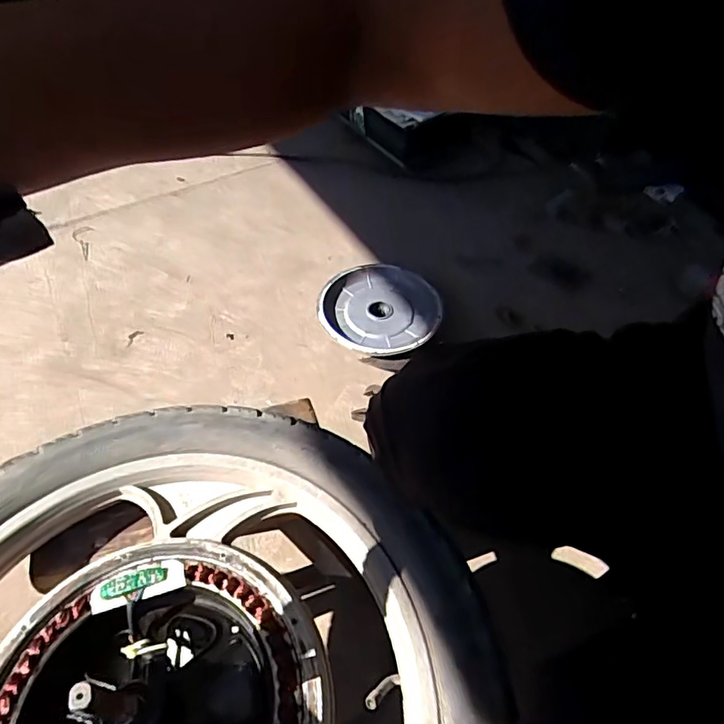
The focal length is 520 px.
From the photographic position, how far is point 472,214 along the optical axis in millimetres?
1128

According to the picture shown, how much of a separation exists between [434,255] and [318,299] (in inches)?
10.36

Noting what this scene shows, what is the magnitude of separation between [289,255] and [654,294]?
702mm

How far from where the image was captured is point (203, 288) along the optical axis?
1.02 meters

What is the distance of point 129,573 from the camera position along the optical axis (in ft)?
1.27

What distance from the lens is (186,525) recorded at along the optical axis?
41.5 cm

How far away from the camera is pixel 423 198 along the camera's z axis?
1161 millimetres

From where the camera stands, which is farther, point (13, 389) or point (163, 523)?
point (13, 389)

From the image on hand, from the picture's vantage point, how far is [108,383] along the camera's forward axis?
34.59 inches

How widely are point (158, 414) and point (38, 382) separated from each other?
1.769 feet

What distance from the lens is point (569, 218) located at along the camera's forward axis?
111.0cm

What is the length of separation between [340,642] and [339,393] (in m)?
0.38

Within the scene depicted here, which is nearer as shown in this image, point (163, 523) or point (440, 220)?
point (163, 523)

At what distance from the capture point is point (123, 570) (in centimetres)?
38.9

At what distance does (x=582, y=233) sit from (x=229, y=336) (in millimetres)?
743

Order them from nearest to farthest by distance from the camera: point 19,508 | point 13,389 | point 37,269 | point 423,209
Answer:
point 19,508, point 13,389, point 37,269, point 423,209

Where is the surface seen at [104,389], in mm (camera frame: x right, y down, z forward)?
(-426, 45, 868)

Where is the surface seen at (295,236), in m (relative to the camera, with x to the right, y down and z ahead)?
(-0.140, -0.261, 1.093)

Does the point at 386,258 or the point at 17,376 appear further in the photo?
the point at 386,258

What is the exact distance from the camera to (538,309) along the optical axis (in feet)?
3.18

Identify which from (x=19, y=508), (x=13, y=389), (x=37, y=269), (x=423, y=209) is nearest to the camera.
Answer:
(x=19, y=508)

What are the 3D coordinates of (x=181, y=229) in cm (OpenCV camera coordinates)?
(-37.8, -27.7, 109.4)

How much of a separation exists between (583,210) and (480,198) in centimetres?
21.7
